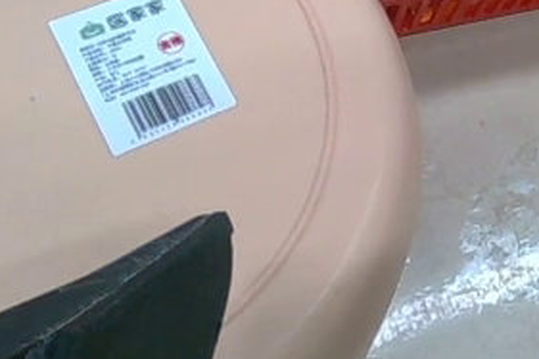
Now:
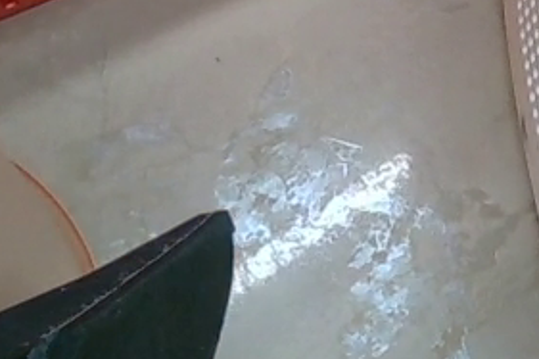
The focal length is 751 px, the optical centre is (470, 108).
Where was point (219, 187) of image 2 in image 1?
[465, 231]
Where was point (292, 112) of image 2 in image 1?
[534, 182]
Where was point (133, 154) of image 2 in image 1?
hidden
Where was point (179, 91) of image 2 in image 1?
[448, 141]
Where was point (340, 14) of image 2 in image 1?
out of view
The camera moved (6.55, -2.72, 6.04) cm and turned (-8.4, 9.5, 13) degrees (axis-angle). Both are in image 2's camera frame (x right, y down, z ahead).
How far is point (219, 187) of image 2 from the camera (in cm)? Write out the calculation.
Match in image 1: (465, 231)
Lens distortion: small
Without the rotation = (465, 231) rotated by (8.4, -9.5, -13) degrees = (356, 133)
Parallax in x = 356 - 219 = 137 px
Pixels from centre = 356 - 470 = -114 px
Depth = (focal length * move right - pixels from centre * move ahead) / parallax = (751 * 6.55 - (-114) * 6.04) / 137 = (4919.05 - (-688.56)) / 137 = 5607.61 / 137 = 40.9 cm
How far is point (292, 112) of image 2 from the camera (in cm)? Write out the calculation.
Match in image 1: (534, 182)
Lens distortion: small
Without the rotation = (534, 182) rotated by (8.4, -9.5, -13) degrees = (413, 70)
Parallax in x = 413 - 292 = 121 px
Pixels from centre = 413 - 470 = -57 px
Depth = (focal length * move right - pixels from centre * move ahead) / parallax = (751 * 6.55 - (-57) * 6.04) / 121 = (4919.05 - (-344.28)) / 121 = 5263.33 / 121 = 43.5 cm
